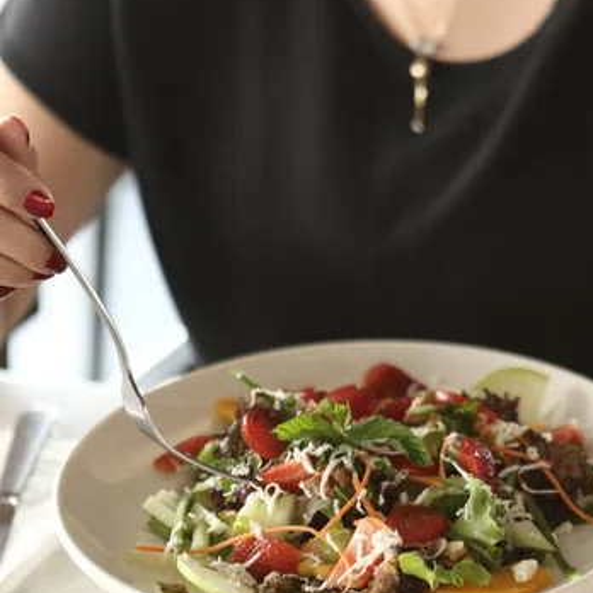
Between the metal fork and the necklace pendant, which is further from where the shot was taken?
necklace pendant
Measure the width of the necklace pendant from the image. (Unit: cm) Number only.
0.8
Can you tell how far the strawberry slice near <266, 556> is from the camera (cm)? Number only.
72.9
